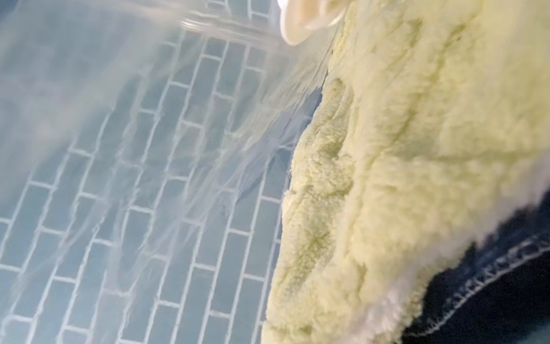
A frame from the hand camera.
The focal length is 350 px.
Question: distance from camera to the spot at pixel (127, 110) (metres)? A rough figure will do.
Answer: 0.65

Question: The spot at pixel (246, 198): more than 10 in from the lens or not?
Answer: yes

